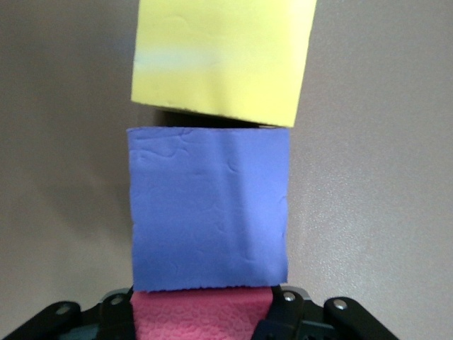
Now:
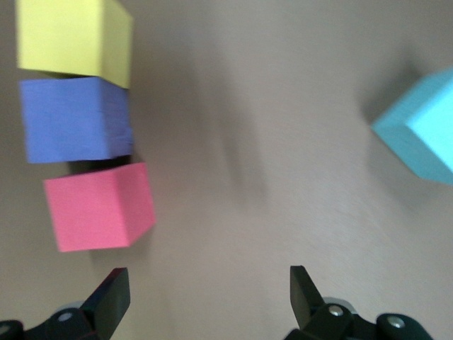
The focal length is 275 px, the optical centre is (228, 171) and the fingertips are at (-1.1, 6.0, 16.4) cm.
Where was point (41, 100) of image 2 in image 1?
[169, 168]
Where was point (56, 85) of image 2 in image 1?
[207, 139]
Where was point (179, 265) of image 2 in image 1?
out of view
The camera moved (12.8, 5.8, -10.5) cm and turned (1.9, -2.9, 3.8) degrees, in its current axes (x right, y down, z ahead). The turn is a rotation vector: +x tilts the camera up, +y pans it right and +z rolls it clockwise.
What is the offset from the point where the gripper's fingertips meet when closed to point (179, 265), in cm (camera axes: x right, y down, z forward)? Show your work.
Match in image 1: out of view, so can't triangulate
Depth by eye ≈ 27.0 cm
Right of the camera ≈ -4.8 cm
Down from the camera ≈ 9.4 cm
From the fingertips = (right, down, depth) − fingertips = (-4.8, 9.4, 27.0) − (-1.1, 6.0, 16.4) = (-3.7, 3.4, 10.6) cm
If I closed now, would that point be between the fingertips? no
